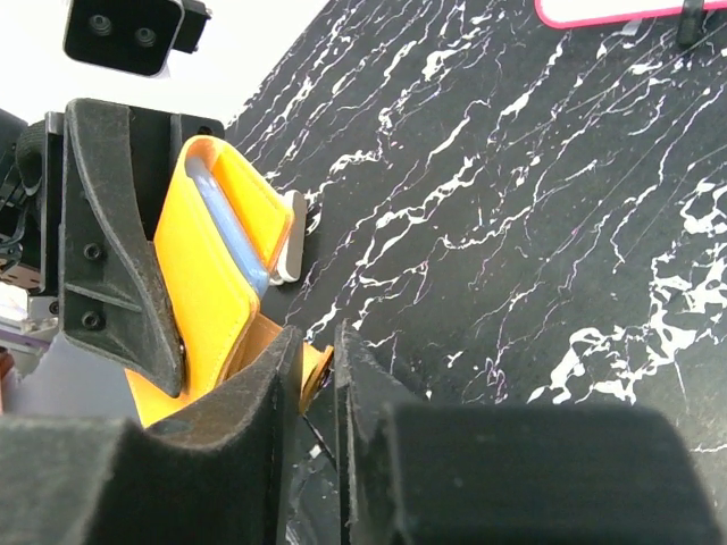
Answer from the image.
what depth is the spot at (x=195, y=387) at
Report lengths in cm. 16.0 cm.
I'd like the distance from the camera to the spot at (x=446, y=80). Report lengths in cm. 52.4 cm.
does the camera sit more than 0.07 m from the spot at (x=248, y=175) Yes.
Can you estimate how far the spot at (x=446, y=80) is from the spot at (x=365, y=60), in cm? 13.2 cm.
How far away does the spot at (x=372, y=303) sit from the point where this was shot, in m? 0.459 m.
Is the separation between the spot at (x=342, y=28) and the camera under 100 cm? Yes.
